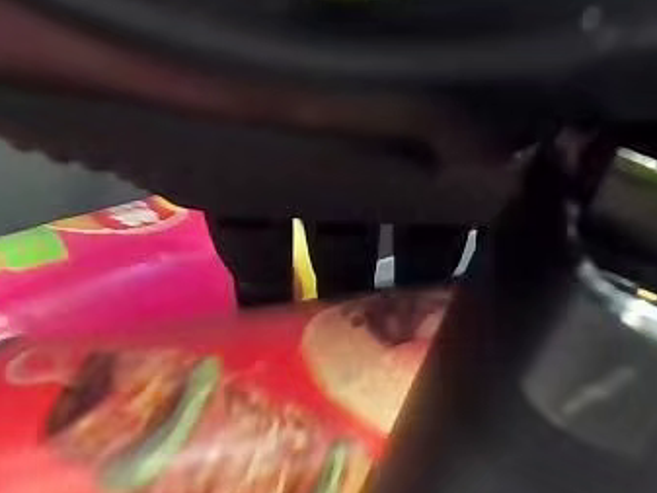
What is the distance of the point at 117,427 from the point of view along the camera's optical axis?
99 millimetres

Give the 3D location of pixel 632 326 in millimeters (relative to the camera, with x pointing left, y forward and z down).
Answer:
(-25, 46, 7)

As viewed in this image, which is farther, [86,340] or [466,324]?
[86,340]

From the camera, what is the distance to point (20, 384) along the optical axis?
10.7cm

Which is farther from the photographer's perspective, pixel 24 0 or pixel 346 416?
pixel 346 416

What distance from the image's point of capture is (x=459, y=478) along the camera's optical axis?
0.058 meters

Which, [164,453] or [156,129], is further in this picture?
[164,453]

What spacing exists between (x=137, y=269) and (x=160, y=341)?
7.1cm

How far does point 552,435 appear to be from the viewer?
51mm

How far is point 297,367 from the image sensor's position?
101 mm

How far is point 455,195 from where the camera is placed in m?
0.067

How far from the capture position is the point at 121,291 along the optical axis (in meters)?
0.172

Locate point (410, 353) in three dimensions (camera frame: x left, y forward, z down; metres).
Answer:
(-0.014, 0.100, 0.019)

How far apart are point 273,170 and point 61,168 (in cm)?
19.8

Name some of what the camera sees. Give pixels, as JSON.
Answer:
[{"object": "short red cylindrical crisp can", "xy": [168, 484]}]

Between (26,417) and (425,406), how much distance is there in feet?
0.224

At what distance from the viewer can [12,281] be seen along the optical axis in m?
0.171

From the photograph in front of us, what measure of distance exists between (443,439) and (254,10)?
0.044 meters
